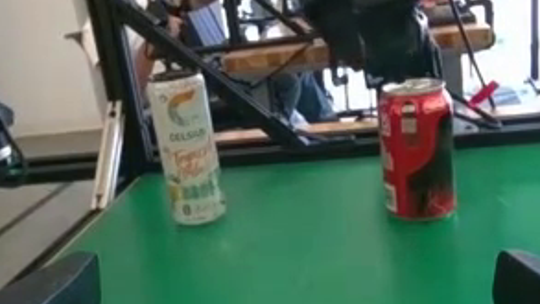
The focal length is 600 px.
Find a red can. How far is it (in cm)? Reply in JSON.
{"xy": [415, 107], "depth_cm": 52.0}
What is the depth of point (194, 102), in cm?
60.4
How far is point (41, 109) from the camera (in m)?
4.275
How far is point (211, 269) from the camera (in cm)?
54.2
